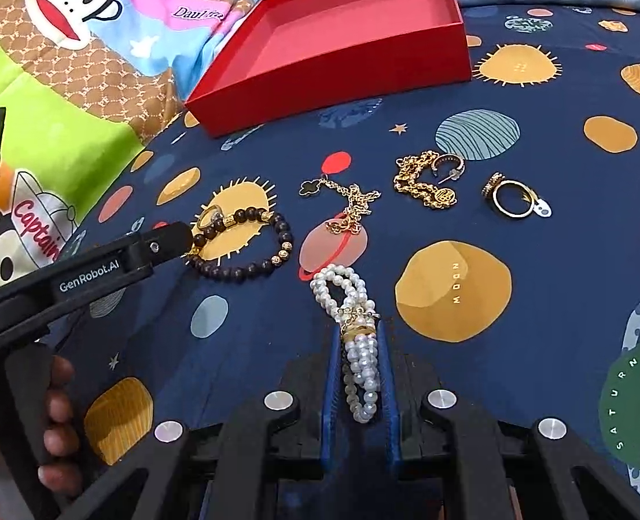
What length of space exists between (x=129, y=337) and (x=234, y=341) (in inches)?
3.32

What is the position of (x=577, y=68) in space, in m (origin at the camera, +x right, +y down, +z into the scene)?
(0.187, -0.142, 0.185)

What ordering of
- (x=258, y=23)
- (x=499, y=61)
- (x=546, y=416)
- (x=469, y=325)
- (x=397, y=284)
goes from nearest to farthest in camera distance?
1. (x=546, y=416)
2. (x=469, y=325)
3. (x=397, y=284)
4. (x=499, y=61)
5. (x=258, y=23)

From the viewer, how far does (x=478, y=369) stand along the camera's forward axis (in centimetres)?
11.0

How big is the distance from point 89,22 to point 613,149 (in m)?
0.71

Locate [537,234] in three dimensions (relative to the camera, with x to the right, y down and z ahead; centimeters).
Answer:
(9.0, -1.0, 13.0)

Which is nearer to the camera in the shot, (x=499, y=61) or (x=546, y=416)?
(x=546, y=416)

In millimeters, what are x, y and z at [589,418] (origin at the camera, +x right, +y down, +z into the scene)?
(84, 53, 82)

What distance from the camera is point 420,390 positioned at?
0.08 meters

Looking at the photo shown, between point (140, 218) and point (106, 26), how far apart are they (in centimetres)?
45.5

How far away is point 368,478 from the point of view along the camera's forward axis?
0.339ft

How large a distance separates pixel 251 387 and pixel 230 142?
222 millimetres

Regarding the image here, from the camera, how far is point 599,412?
0.08m

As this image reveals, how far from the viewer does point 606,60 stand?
7.11 inches

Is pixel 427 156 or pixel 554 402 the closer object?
pixel 554 402

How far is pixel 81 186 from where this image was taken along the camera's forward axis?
0.36m

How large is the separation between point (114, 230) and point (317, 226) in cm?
21.6

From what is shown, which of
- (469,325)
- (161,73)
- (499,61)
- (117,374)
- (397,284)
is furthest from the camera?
(161,73)

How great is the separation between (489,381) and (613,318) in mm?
53

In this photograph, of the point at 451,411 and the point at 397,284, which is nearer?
the point at 451,411

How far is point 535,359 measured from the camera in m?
0.10

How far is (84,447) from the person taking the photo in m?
0.16

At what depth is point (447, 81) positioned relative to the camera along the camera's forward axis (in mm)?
224
